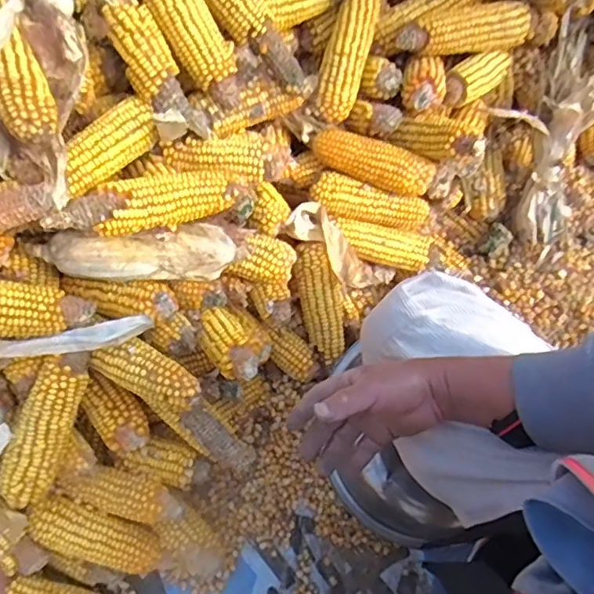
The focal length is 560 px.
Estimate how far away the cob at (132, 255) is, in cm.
57.6
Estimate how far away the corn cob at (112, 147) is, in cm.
55.8
